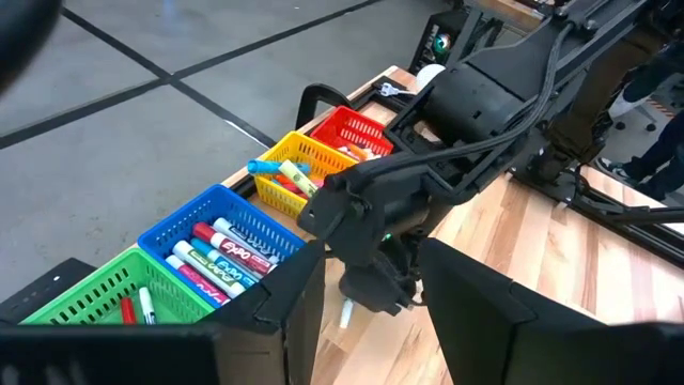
find the forward offset of the blue bin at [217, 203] from the fingertips along the gripper's axis
Answer:
29.0 centimeters
Need the left-right offset of the blue bin wrt the fingertips.
Answer:
16.3 centimeters to the left
In the approach direction, what's the distance between the fingertips and the red-capped marker at [205, 233]?
Answer:
25.7 centimeters
How far to the left or right of where the gripper is pointing is the red-capped marker at [205, 233]?
Answer:
16.8 centimeters to the left
